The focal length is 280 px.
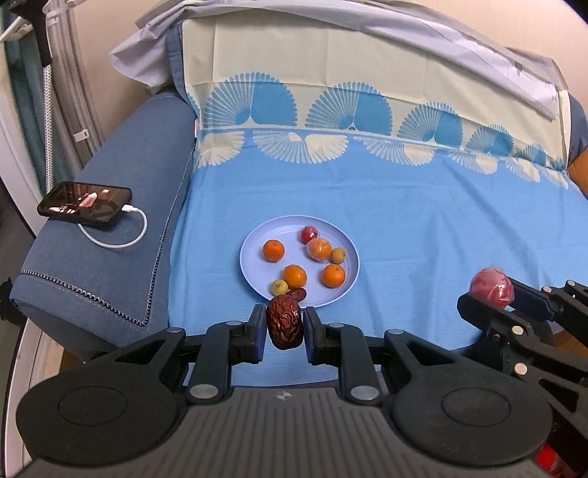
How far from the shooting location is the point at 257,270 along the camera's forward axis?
447 mm

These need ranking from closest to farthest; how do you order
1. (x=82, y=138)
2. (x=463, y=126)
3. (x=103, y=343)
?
(x=103, y=343) < (x=82, y=138) < (x=463, y=126)

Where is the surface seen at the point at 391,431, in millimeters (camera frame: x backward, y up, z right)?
(-45, -39, 22)

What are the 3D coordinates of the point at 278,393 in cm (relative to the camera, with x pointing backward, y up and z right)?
(-6.0, -3.6, -0.2)

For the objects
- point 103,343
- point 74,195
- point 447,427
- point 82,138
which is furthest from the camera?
point 82,138

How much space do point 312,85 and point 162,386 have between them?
0.785 meters

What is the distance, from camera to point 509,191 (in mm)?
650

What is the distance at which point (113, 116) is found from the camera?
83.1cm

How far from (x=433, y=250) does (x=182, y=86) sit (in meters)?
0.755

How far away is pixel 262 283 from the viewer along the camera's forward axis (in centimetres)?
42.9

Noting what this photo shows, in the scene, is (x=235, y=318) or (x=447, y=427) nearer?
(x=447, y=427)

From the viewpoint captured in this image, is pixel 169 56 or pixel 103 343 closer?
pixel 103 343

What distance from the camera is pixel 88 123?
2.473ft

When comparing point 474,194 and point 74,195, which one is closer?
point 74,195

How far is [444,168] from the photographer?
27.51 inches

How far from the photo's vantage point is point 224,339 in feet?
0.292

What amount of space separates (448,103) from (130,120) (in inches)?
37.05

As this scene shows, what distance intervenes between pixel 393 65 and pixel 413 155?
0.935ft

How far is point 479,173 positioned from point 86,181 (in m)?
1.026

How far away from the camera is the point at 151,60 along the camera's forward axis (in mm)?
574

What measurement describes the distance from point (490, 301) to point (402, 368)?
105 millimetres

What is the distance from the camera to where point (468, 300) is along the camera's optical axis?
0.140 m

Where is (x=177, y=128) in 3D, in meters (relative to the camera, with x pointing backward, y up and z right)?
(-0.567, 0.276, -0.257)
